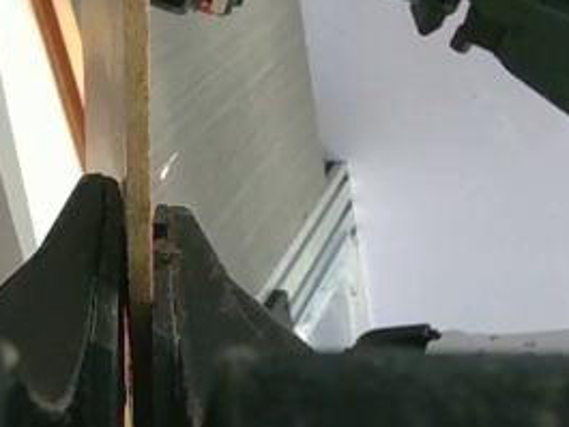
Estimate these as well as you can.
What is the distance between the camera and pixel <353, 207>?
Options: 1.451 m | 0.957 m
0.957 m
How far away from the viewer does pixel <86, 230> sit?
Options: 0.065 m | 0.120 m | 0.222 m | 0.035 m
0.120 m
Please tell me the depth of pixel <31, 61> as seen from the camera.
Options: 0.446 m | 0.699 m
0.446 m
Need the farther of pixel <321, 146> and pixel <181, 3> from the camera.
Options: pixel <321, 146> | pixel <181, 3>
pixel <321, 146>
